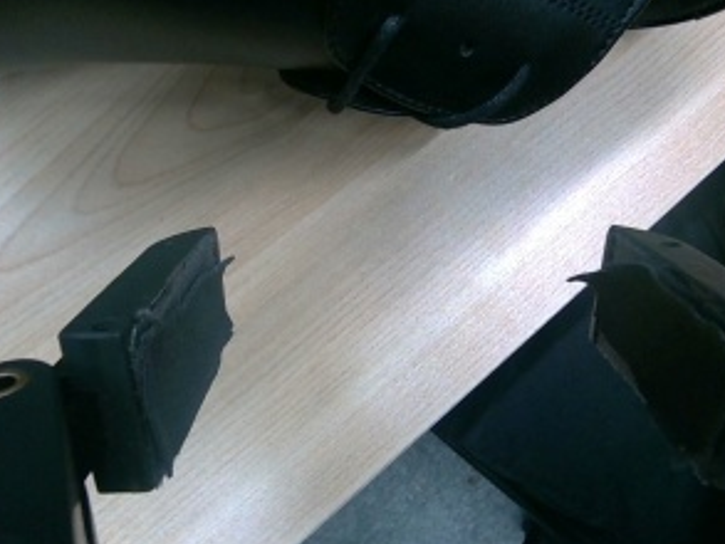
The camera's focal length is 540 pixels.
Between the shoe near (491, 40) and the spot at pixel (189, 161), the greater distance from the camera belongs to the spot at pixel (189, 161).
